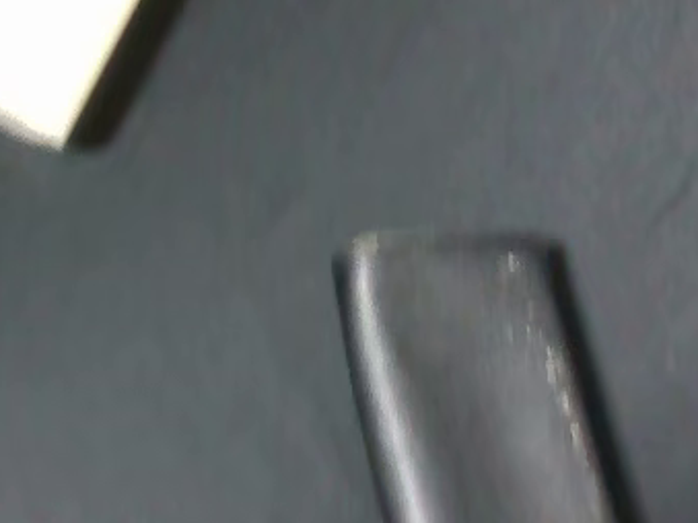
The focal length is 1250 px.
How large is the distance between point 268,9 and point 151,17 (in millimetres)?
43

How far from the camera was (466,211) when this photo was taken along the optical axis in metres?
0.45

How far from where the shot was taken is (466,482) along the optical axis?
39.6 centimetres

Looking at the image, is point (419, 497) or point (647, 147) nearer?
point (419, 497)

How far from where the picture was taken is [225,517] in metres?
0.42

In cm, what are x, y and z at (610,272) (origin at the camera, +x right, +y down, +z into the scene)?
(9.1, 0.4, 44.1)

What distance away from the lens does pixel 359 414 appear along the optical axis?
0.43 meters

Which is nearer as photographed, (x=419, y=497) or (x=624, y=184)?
(x=419, y=497)

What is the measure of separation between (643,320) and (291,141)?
139mm

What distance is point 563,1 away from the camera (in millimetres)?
464

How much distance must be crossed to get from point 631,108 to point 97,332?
205mm

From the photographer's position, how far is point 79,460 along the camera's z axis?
0.43 meters

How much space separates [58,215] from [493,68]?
16.5 cm

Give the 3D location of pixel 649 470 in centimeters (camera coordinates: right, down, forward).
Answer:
(10.2, 7.1, 42.5)

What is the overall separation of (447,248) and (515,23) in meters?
0.09

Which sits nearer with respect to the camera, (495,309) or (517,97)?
(495,309)

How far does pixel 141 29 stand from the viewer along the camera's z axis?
0.46 meters

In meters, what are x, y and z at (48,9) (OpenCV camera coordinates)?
(-0.100, -0.084, 0.421)

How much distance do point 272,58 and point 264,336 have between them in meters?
0.10

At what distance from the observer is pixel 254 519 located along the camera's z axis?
1.385 feet

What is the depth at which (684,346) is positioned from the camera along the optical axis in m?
0.43
